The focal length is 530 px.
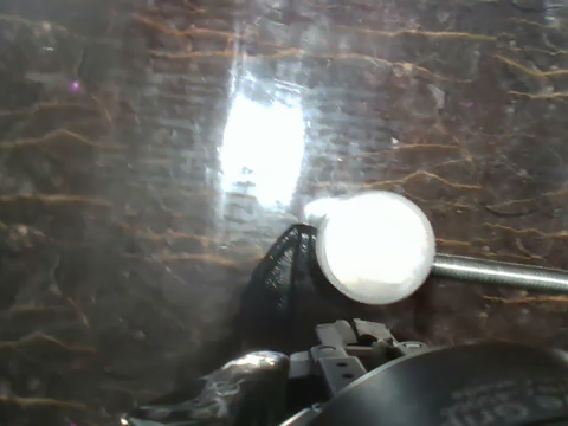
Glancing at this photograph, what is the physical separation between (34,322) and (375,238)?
25.3cm

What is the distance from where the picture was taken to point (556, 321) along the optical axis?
41.8 centimetres

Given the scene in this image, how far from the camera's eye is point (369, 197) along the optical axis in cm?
33.8

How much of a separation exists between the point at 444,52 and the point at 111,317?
1.047 feet

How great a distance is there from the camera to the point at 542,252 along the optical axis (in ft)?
1.371

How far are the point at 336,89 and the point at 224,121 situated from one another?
88 mm

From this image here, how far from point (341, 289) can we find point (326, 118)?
0.137 m

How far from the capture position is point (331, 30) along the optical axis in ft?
1.341

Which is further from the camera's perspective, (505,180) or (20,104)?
(505,180)

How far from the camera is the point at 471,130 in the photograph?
1.363ft

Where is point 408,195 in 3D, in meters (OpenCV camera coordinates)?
(0.094, -0.013, 0.411)

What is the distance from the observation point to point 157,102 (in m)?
0.397

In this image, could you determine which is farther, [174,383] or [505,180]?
[505,180]

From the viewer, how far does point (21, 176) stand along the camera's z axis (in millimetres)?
387

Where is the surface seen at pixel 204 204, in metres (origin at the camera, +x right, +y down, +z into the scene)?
(-0.060, -0.007, 0.398)

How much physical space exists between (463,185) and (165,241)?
229 millimetres

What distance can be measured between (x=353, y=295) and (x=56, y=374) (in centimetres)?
22.5

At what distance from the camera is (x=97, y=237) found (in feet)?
1.281

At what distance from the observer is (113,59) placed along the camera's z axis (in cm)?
39.5

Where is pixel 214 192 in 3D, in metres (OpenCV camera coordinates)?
(-0.052, -0.016, 0.399)
